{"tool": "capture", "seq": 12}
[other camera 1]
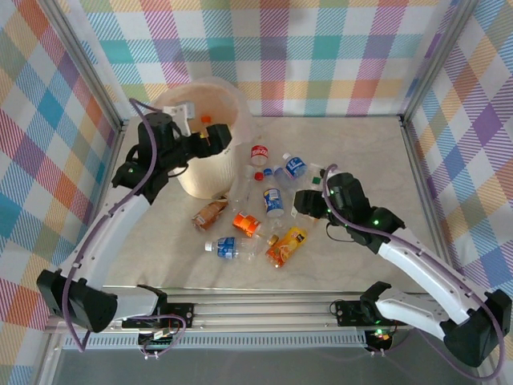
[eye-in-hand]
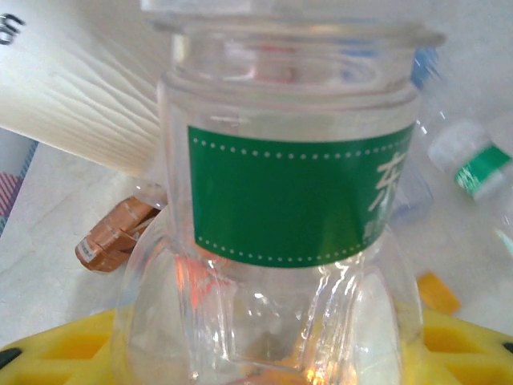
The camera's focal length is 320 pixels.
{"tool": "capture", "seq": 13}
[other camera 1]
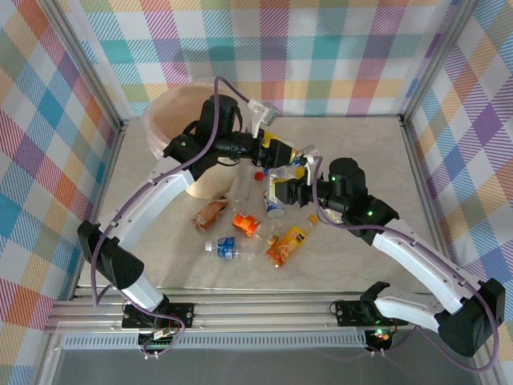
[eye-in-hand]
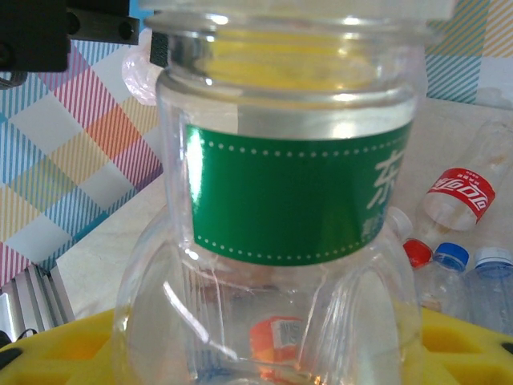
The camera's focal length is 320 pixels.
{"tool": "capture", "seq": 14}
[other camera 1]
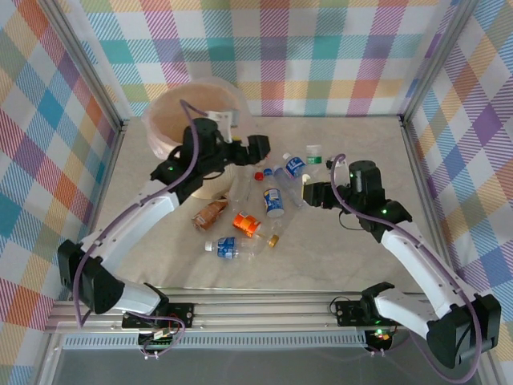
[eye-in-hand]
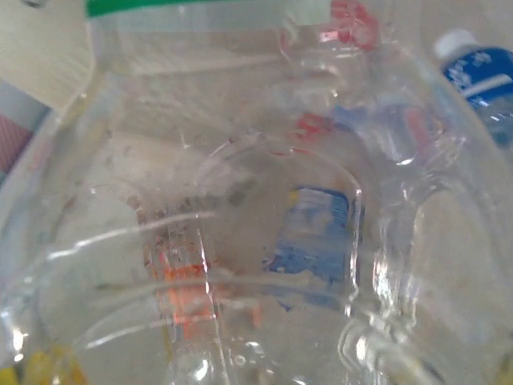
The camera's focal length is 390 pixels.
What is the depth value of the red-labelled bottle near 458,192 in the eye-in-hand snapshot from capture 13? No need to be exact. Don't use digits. Thirty-five centimetres
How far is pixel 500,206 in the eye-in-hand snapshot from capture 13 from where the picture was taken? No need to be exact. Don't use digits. Thirty-nine centimetres
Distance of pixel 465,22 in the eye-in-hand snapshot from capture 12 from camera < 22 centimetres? No
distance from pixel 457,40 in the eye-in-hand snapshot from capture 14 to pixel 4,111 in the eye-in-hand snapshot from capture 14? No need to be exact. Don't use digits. Seventy-two centimetres
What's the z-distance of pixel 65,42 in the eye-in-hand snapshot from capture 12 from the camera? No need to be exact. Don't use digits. Twenty-four centimetres
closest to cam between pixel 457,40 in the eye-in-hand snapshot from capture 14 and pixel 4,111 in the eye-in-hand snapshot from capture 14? Pixel 457,40 in the eye-in-hand snapshot from capture 14
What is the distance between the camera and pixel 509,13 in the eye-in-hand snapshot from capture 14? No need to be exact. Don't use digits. Thirty-four centimetres
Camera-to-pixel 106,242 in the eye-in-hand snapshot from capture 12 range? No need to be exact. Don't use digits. Thirty-six centimetres
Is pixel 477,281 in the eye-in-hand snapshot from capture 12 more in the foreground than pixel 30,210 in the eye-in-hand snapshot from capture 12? Yes
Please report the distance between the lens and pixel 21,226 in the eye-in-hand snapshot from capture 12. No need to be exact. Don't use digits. Fifty-eight centimetres
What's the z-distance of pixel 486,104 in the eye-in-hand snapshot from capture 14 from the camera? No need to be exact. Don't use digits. Twenty-five centimetres
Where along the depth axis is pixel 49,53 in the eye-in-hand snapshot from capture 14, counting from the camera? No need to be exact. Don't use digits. Twenty-seven centimetres
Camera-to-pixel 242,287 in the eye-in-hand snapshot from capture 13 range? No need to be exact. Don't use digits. Nine centimetres
